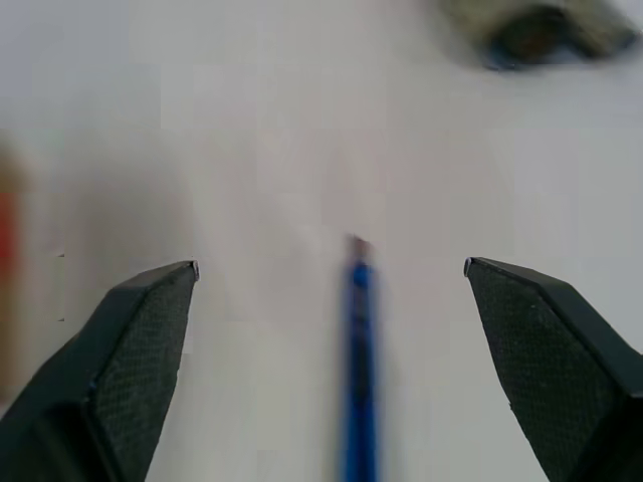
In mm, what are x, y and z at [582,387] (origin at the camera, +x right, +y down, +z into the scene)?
(42, 23, 62)

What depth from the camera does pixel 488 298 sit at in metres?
0.094

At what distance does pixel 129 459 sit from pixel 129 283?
31 millimetres

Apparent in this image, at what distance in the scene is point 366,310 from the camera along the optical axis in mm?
193

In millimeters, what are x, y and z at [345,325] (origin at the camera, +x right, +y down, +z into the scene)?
(14, 41, 191)

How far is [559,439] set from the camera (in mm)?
67

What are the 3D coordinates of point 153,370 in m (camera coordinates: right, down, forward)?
(-0.031, 0.025, 0.075)

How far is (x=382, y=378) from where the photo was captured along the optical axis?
172 millimetres

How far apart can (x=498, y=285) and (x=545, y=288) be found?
15mm

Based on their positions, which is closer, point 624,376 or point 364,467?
point 624,376

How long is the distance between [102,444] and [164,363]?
2.4 cm

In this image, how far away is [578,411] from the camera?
0.063 meters

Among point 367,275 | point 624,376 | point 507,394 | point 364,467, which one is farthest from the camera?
point 367,275

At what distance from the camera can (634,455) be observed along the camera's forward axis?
5.6 cm

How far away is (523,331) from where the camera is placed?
7.7cm

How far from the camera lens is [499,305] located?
0.288 ft

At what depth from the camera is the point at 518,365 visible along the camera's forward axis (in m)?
0.079

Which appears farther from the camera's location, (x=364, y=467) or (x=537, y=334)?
(x=364, y=467)

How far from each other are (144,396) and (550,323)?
0.073 meters

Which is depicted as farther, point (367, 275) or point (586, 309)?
point (367, 275)

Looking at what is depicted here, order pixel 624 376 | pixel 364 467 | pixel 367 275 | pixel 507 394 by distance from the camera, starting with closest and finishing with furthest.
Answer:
pixel 624 376
pixel 507 394
pixel 364 467
pixel 367 275
